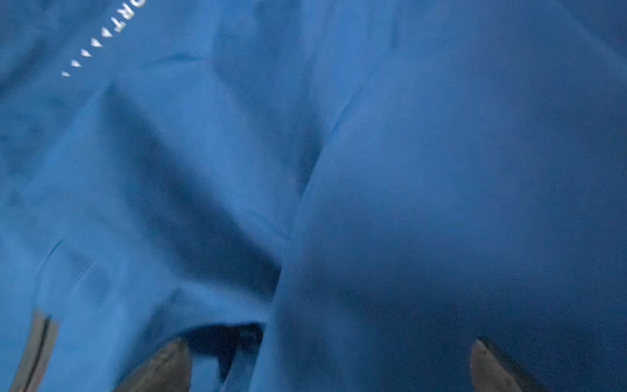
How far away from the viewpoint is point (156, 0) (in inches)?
5.97

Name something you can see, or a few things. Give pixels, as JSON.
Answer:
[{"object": "blue cloth", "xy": [418, 168]}]

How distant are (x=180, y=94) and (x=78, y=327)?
11.7 cm

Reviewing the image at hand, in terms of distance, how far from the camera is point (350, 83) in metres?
0.140

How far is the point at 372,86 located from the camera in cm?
13.5

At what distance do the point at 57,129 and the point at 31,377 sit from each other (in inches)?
4.45

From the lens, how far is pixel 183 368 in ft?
0.319

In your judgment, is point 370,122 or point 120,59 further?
point 120,59

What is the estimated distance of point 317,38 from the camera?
0.145m

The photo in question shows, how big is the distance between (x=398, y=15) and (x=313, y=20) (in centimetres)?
4.1

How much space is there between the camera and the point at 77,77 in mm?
155

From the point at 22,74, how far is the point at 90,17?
1.62 inches

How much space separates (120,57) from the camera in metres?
0.154

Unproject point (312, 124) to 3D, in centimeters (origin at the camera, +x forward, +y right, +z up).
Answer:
(14.4, 0.0, 3.3)

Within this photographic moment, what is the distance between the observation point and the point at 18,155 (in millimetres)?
151

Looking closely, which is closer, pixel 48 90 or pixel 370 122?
pixel 370 122

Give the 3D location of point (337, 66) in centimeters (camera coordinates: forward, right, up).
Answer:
(14.2, 1.2, 5.8)
